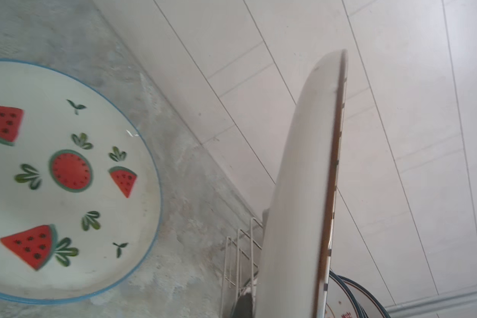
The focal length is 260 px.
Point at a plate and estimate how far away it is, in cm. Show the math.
Position in the image: (36, 199)
Opposite edges: (34, 65), (34, 303)
Apparent size = 303 − 65 = 238 px
True size ≈ 19.2 cm
Depth = focal length × true size ÷ apparent size = 260 × 19.2 ÷ 238 = 21.0 cm
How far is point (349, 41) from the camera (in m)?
0.427
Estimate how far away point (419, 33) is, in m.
0.416
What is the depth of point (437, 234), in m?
0.671
